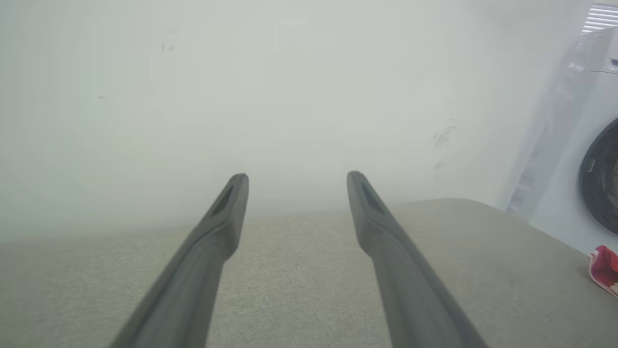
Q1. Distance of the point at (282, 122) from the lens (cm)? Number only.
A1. 54.1

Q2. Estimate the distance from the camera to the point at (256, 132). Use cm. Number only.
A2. 53.0

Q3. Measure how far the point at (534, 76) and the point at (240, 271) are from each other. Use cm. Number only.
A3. 106.0

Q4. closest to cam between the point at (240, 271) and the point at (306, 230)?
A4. point at (240, 271)

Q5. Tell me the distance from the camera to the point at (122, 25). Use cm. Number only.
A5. 38.3

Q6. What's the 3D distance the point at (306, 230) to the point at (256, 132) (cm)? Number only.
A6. 24.5

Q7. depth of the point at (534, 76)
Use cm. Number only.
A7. 78.9

